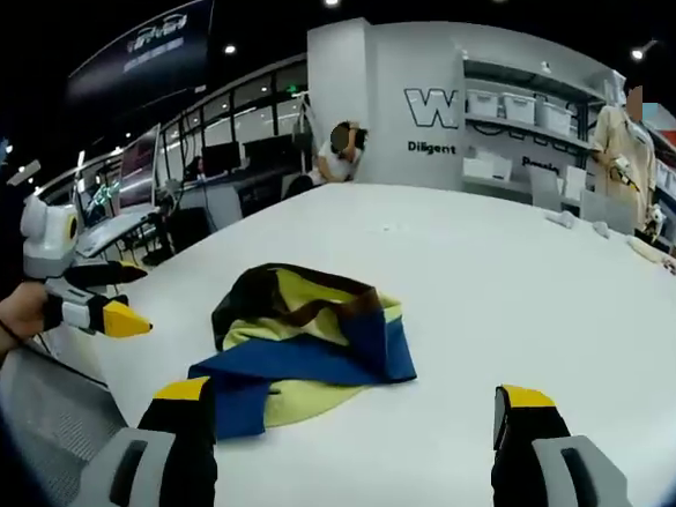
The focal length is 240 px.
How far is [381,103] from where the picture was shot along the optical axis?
2.345 metres

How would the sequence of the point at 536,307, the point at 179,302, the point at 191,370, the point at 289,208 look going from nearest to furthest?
1. the point at 191,370
2. the point at 536,307
3. the point at 179,302
4. the point at 289,208

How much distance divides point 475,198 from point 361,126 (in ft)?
5.999

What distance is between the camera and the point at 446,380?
0.199 m

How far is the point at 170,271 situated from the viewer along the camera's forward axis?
471mm

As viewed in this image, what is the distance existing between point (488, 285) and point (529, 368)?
17.2 cm

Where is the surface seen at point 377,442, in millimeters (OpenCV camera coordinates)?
(30, 151, 151)

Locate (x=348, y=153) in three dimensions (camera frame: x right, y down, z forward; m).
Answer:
(0.085, -0.907, 2.067)

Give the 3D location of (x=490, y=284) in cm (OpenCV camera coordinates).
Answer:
(24.5, 4.6, 33.6)

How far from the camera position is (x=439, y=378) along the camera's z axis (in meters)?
0.203

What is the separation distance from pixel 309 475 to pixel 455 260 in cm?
40.7

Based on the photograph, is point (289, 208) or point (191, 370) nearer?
point (191, 370)

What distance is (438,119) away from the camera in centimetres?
217.5

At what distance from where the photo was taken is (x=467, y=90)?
1520 mm

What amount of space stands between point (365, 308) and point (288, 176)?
2478 mm

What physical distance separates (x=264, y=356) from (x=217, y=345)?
0.086m

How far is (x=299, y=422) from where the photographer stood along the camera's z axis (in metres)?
0.174

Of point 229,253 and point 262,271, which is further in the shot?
point 229,253

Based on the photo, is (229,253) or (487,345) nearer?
(487,345)

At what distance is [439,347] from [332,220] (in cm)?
48.5

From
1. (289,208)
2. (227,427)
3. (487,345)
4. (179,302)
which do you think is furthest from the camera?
(289,208)

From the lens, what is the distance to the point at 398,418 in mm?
170

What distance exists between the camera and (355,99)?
2198 millimetres
